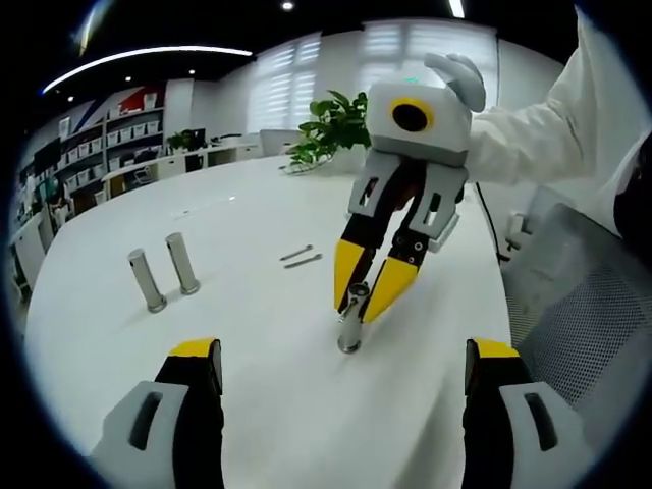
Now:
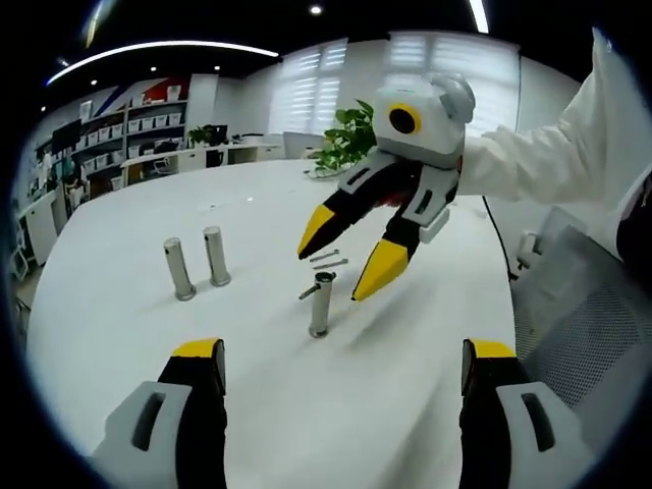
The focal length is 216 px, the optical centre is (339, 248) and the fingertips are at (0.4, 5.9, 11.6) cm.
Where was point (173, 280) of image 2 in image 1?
[143, 292]
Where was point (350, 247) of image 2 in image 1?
[325, 241]
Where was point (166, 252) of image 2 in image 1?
[131, 264]
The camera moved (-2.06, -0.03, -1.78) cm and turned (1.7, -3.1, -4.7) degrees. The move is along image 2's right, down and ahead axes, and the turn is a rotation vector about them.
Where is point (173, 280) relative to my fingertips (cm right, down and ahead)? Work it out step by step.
Same point in image 1: (143, 292)
Lens distortion: too large to triangulate
Estimated depth ≈ 17.2 cm
Right of the camera ≈ -17.1 cm
Down from the camera ≈ 3.3 cm
Offset = (right, down, depth) − fingertips = (-17.1, 3.3, 17.2) − (0.4, 5.9, 11.6) = (-17.5, -2.6, 5.6) cm
Between the fingers? no
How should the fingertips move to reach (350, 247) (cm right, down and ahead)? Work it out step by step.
Same point in image 1: (325, 241)
Lens distortion: small
With the camera's turn undone = (325, 241) rotated by (-1.7, 3.1, 4.7) degrees = (337, 247)
Parallax in x = 337 − 350 = -13 px
Pixels from centre = 337 − 339 = -2 px
Depth = (focal length × move right − pixels from centre × move ahead) ÷ parallax = (216 × (-2.06) − (-2) × (-1.78)) ÷ (-13) = (-444.96 − 3.56) ÷ (-13) = -448.52 ÷ (-13) = 34.5 cm
Right of the camera = (x − centre x) × depth ÷ focal length = (350 − 339) × 34.5 ÷ 216 = 1.8 cm
Down from the camera = (y − centre y) × depth ÷ focal length = (247 − 248) × 34.5 ÷ 216 = -0.2 cm
Offset = (right, down, depth) − fingertips = (1.8, -0.2, 34.5) − (0.4, 5.9, 11.6) = (1.4, -6.1, 22.9) cm
Between the fingers? no
